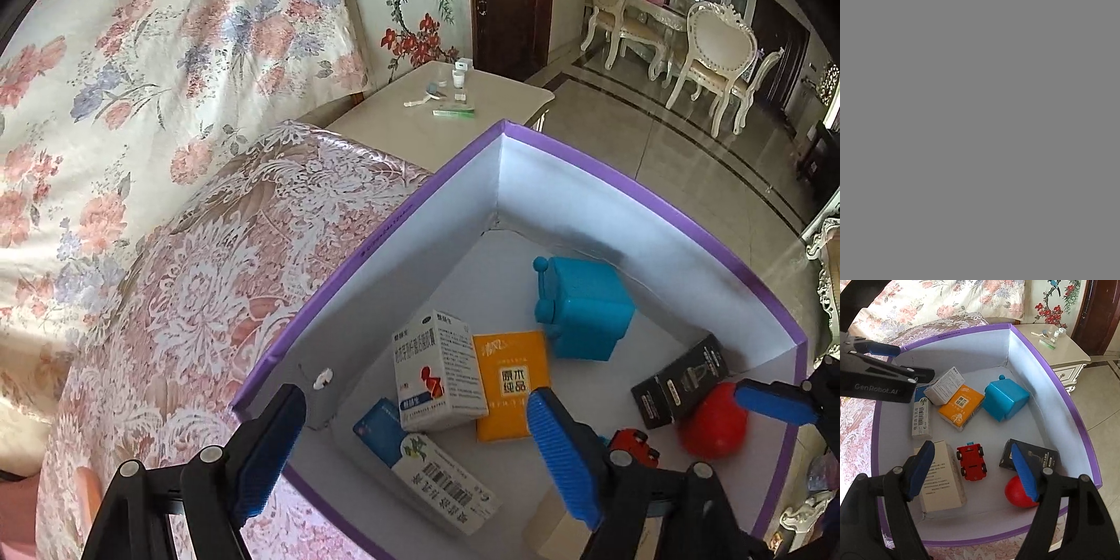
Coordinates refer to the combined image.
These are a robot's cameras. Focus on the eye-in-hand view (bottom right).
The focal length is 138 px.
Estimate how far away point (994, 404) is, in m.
0.225
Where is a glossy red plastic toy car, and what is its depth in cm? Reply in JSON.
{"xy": [971, 462], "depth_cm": 18.0}
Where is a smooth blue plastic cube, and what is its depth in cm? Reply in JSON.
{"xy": [1005, 401], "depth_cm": 20.8}
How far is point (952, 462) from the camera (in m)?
0.180
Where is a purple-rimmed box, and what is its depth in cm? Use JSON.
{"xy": [1054, 377], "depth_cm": 14.7}
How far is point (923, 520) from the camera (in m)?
0.164
